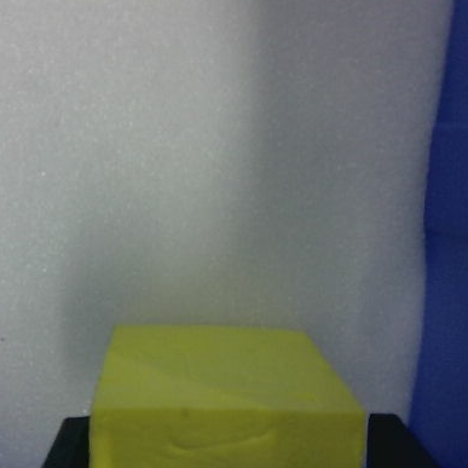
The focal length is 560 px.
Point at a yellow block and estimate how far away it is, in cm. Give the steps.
Location: (224, 425)
Endpoints: (90, 426), (365, 426)
Span in pixels = 365 - 90 = 275 px
Real span ~ 6.1 cm
Distance = focal length * real span / span in pixels = 560 * 6.1 / 275 = 12.4 cm
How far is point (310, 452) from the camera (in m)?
0.12
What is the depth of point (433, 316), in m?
0.18
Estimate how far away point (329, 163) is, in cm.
17.2
